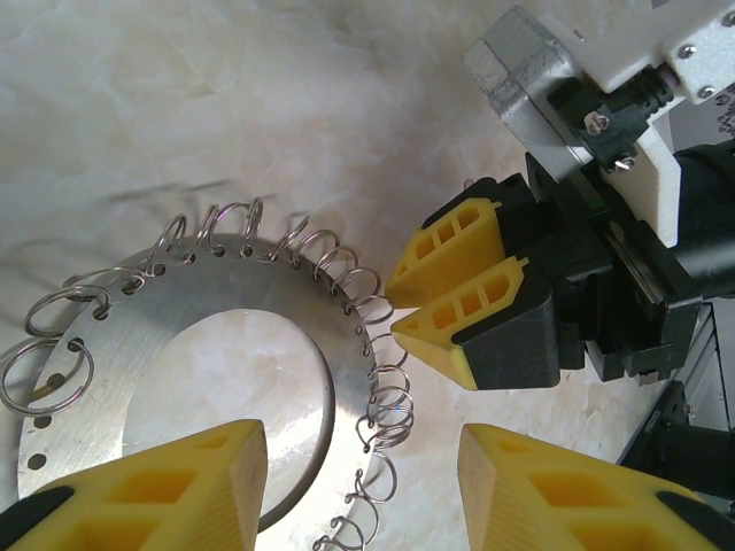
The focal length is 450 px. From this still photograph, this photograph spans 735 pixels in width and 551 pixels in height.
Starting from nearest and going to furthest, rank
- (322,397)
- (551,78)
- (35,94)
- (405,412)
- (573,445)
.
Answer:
(551,78)
(35,94)
(322,397)
(405,412)
(573,445)

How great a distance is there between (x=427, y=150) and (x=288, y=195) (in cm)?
10.0

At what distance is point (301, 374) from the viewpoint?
7.65 inches

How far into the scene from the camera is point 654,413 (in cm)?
47.5

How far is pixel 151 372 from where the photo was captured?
0.15 m

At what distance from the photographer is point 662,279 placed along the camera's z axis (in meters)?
0.14

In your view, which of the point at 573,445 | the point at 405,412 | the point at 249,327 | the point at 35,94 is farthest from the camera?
the point at 573,445

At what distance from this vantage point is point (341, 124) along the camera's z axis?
0.22m

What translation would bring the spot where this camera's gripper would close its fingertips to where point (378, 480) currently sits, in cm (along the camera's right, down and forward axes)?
(0.8, 6.4, 12.7)

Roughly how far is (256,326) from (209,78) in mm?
98

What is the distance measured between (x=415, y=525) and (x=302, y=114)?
0.699 ft

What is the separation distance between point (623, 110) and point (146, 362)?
16.3 centimetres

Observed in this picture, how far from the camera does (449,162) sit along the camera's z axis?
0.883 ft

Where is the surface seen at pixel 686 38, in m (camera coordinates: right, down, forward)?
(0.078, -0.058, 0.107)

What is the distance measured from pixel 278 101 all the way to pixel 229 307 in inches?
3.56

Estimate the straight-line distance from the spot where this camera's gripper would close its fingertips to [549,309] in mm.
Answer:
87

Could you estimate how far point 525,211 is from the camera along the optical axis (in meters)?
0.18

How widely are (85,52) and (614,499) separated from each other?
18.4cm

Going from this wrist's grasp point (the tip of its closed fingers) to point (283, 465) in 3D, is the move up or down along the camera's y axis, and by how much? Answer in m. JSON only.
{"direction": "down", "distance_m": 0.043}

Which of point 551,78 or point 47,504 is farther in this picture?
point 551,78

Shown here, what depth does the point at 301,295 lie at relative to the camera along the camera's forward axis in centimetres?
19.4

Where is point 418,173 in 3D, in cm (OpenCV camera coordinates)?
(3.3, -5.8, 25.0)

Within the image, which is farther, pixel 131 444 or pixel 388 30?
pixel 388 30

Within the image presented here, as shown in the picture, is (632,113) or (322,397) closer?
(632,113)

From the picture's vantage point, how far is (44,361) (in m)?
0.14

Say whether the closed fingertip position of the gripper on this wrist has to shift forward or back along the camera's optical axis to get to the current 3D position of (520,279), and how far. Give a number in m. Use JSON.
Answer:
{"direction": "forward", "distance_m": 0.064}

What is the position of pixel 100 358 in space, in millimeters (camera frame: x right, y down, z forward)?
(-84, 26, 145)
